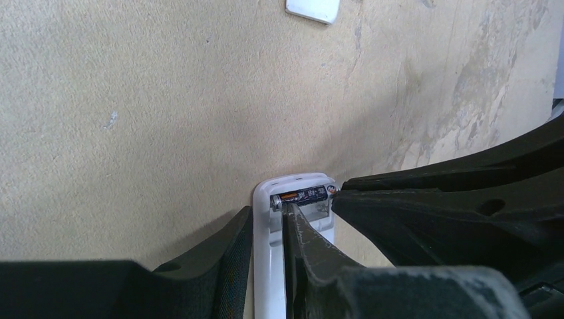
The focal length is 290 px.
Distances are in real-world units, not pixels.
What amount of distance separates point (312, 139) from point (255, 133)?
0.041 metres

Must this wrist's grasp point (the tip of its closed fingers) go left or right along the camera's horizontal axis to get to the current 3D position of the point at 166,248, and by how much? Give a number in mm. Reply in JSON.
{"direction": "left", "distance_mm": 51}

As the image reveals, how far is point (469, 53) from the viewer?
0.274 m

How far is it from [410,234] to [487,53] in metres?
0.265

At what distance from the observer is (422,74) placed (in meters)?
0.235

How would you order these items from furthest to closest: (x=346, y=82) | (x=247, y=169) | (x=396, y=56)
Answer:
(x=396, y=56) > (x=346, y=82) > (x=247, y=169)

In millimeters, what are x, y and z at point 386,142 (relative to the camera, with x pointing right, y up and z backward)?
(78, 15, -224)

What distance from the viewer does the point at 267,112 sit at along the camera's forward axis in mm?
157

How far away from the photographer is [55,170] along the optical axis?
0.108 metres

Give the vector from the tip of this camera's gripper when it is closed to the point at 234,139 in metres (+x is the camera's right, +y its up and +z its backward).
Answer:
(-0.019, 0.036, 0.000)

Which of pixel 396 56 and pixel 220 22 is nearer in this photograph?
pixel 220 22

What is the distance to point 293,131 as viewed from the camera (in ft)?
0.556

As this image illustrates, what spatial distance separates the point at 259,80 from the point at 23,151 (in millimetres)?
101

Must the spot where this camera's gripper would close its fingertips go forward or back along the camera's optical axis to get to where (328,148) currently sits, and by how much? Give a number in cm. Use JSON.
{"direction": "forward", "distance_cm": 4.1}

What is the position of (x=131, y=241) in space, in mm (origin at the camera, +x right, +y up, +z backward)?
(-70, -36, -128)

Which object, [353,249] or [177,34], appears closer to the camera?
[177,34]

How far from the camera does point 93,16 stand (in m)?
0.105

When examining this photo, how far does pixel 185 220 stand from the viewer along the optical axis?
0.142 m

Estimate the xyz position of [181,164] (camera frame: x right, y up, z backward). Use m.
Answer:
(-0.050, -0.001, -0.135)

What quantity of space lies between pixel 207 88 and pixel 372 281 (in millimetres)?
122

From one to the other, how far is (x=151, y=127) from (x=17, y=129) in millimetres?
43

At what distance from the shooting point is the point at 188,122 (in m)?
0.133

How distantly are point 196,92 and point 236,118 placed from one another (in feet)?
0.078

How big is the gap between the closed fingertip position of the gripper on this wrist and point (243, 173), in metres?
0.025

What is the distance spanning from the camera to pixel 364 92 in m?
0.198

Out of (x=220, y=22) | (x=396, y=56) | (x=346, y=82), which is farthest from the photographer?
(x=396, y=56)

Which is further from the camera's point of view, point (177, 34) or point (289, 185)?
point (289, 185)
